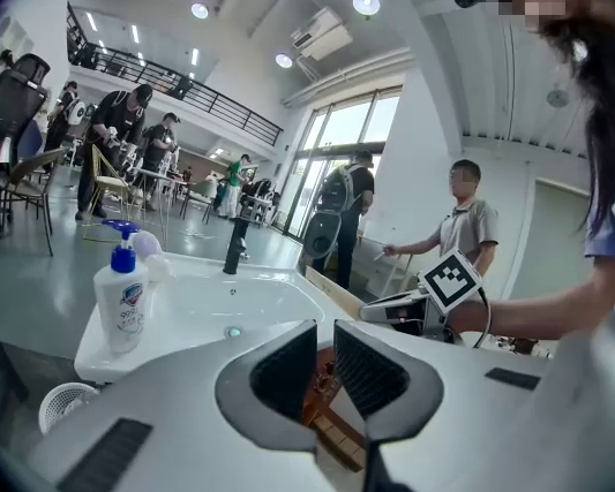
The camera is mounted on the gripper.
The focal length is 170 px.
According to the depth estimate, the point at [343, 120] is 3.83 meters from the camera.
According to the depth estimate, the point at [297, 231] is 4.41 meters from the camera.
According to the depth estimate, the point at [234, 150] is 4.95 meters from the camera.
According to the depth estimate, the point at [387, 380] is 0.06 meters from the camera.
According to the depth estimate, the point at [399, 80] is 2.55 meters from the camera.
